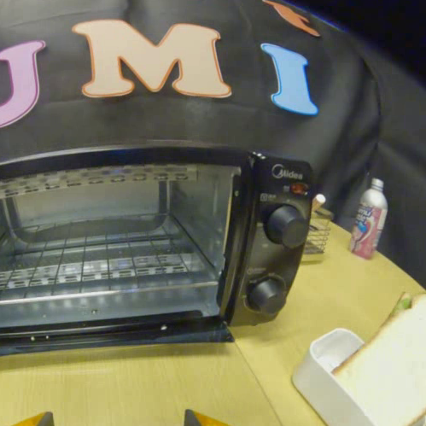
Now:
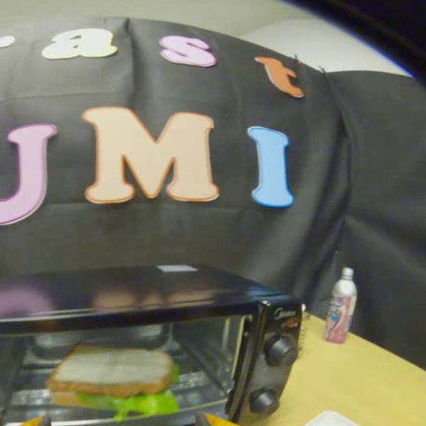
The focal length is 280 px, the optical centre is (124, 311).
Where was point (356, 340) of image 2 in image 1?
[384, 261]
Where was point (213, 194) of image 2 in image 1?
[225, 92]
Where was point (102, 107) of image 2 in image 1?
[93, 21]
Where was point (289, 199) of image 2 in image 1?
[314, 109]
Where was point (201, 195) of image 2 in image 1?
[212, 91]
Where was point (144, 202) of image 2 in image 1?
[147, 96]
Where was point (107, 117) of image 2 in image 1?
[100, 27]
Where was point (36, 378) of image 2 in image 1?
[17, 263]
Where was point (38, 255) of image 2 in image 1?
[36, 153]
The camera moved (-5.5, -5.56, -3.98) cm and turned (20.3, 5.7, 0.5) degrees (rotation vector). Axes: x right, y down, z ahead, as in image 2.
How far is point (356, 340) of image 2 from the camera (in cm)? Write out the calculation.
Same point in image 1: (384, 261)
Lens distortion: too large to triangulate
Depth by eye ≈ 53.7 cm
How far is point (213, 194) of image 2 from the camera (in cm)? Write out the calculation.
Same point in image 1: (225, 92)
Lens distortion: too large to triangulate
Depth by eye ≈ 67.9 cm
